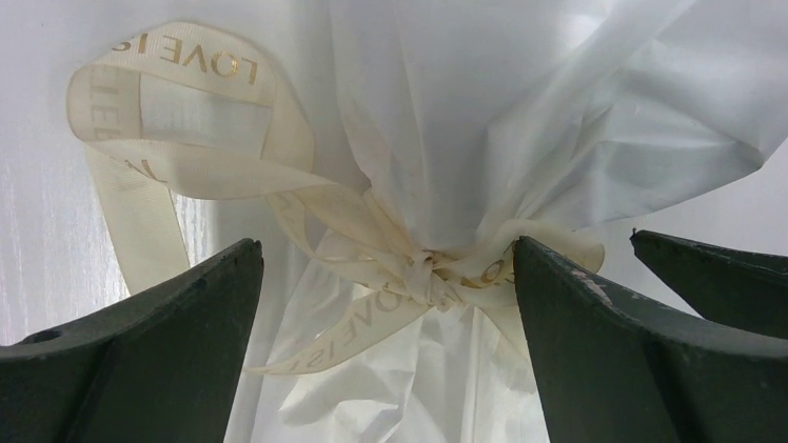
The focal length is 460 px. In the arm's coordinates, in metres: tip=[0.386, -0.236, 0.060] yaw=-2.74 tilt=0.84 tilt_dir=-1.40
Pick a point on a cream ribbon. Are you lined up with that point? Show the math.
Cream ribbon: pixel (188, 54)
Spot straight below the gripper: (378, 242)
Gap right in the picture ≈ -0.064 m
Gap up in the picture ≈ 0.067 m
Picture right, in the arm's axes = (cos(yaw), sin(yaw)) = (cos(-2.74), sin(-2.74)) = (-0.920, -0.391)
Picture up, in the arm's axes = (-sin(yaw), cos(yaw)) = (0.391, -0.920)
Move = gap right * picture right + gap up * picture up = -0.064 * (-0.920, -0.391) + 0.067 * (0.391, -0.920) = (0.085, -0.037) m
Target = tip + move = (0.386, -0.236) + (0.085, -0.037) = (0.471, -0.273) m
Length of the move = sqrt(0.085^2 + (-0.037)^2) = 0.093 m
Lined up (within 0.02 m)? 0.093 >= 0.02, so no
